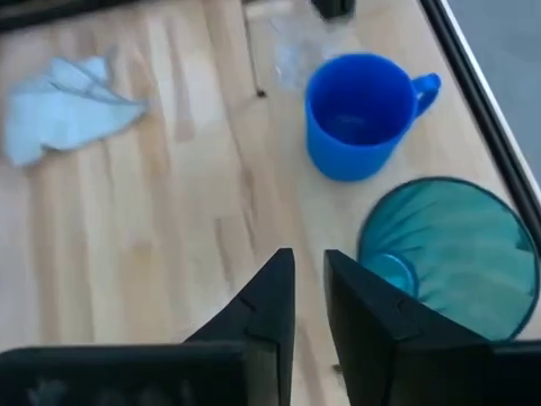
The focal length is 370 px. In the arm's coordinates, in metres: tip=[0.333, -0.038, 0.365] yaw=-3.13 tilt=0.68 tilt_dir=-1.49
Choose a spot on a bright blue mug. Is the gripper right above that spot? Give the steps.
Bright blue mug: at (367, 102)
Where the gripper would land: (308, 310)
Gap right in the picture ≈ 0.056 m
Gap up in the picture ≈ 0.174 m
Picture right, in the arm's axes = (cos(yaw), sin(yaw)) = (cos(-3.13), sin(-3.13)) = (-1.000, -0.012)
Picture up, in the arm's axes = (-sin(yaw), cos(yaw)) = (0.012, -1.000)
Move = gap right × picture right + gap up × picture up = 0.056 × (-1.000, -0.012) + 0.174 × (0.012, -1.000) = (-0.054, -0.175) m
New position = tip + move = (0.333, -0.038) + (-0.054, -0.175) = (0.279, -0.213) m
Length of the move = √((-0.054)² + (-0.175)²) = 0.183 m
Lined up (within 0.02 m)? 0.183 ≥ 0.02, so no
